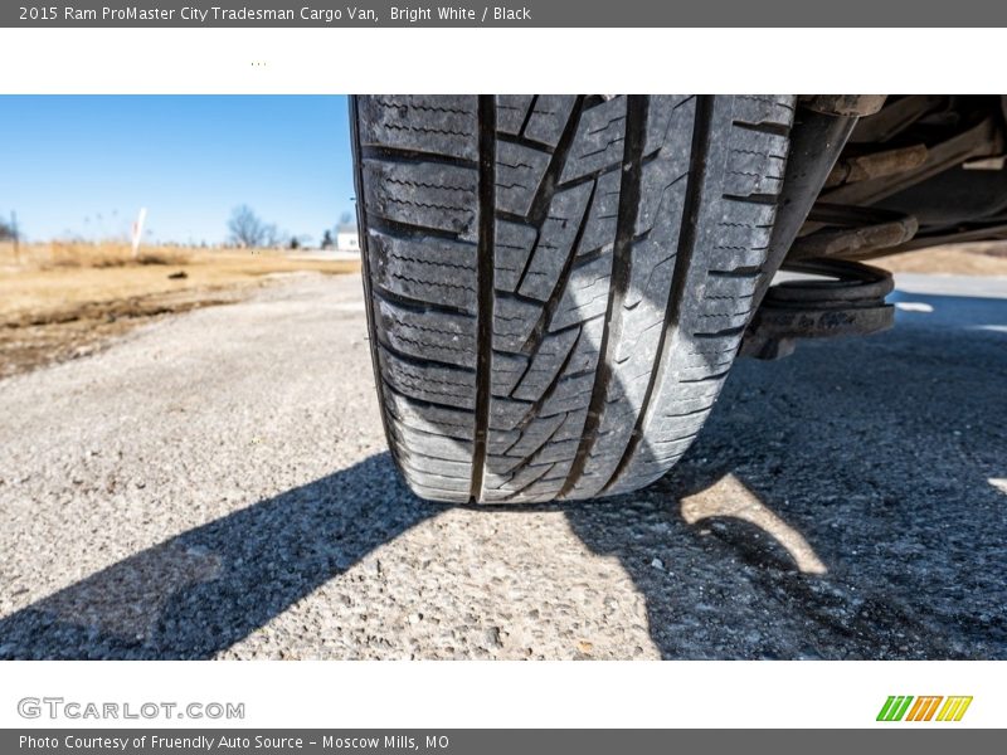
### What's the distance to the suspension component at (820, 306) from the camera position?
About 60.0 cm

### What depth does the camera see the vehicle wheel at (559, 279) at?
About 39.7 cm

